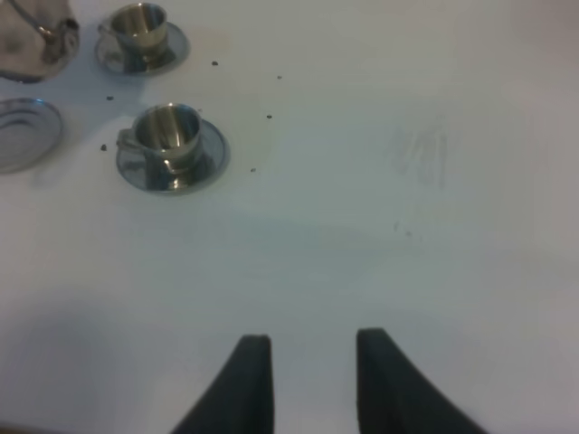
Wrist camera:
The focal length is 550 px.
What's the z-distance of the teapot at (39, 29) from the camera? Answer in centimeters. 40.0 centimeters
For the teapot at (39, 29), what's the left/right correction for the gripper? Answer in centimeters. Left: 17.4 centimeters
